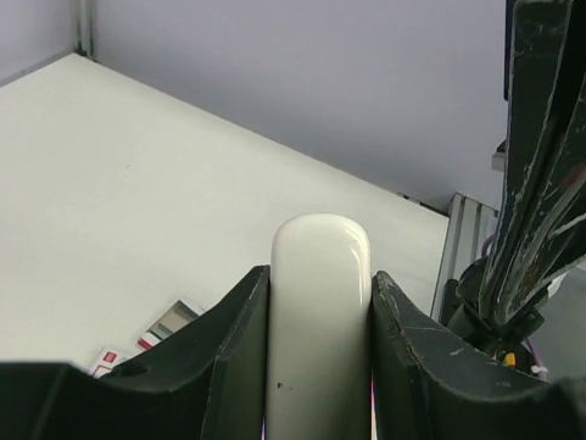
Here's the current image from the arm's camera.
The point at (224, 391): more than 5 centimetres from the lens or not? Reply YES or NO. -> YES
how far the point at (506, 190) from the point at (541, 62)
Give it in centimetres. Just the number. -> 4.9
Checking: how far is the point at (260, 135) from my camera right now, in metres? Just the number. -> 0.804
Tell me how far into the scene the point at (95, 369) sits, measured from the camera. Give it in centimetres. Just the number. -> 44.9
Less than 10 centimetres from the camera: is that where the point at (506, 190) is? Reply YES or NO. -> NO
